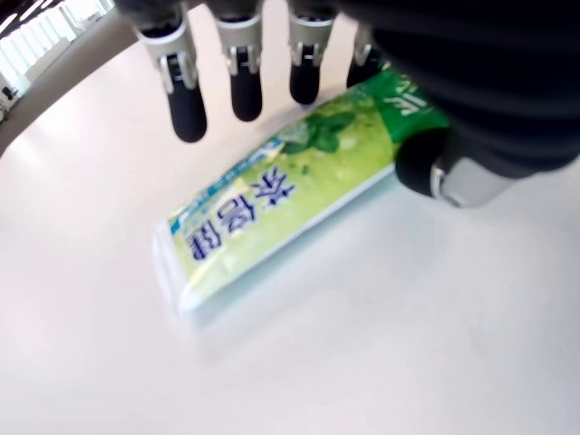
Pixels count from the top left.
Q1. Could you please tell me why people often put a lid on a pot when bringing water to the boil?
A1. A lid keeps heat and steam in, so the water boils sooner.

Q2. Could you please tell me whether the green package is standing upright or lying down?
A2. Lying down

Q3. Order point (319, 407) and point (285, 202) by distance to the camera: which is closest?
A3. Point (319, 407), it seems.

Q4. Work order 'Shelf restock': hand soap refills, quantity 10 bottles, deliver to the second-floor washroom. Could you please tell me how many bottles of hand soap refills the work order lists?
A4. The work order lists 10 bottles of hand soap refills.

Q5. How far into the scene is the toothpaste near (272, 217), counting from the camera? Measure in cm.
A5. Somewhere near 11.5cm.

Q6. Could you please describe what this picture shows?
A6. A black robotic hand with metal joints is positioned over a green and white tube-shaped package with Chinese characters, lying on a pale surface.

